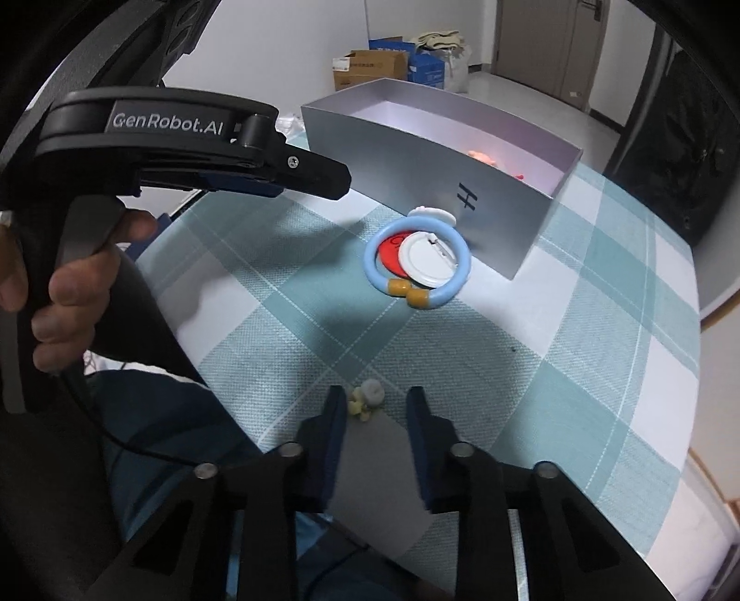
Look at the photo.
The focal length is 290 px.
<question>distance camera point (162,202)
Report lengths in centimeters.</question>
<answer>approximately 69.8 cm</answer>
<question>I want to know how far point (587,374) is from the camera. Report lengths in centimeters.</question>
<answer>approximately 12.3 cm</answer>
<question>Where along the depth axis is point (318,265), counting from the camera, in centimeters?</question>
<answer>approximately 16.4 cm</answer>
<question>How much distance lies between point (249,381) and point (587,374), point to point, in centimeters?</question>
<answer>approximately 17.9 cm</answer>
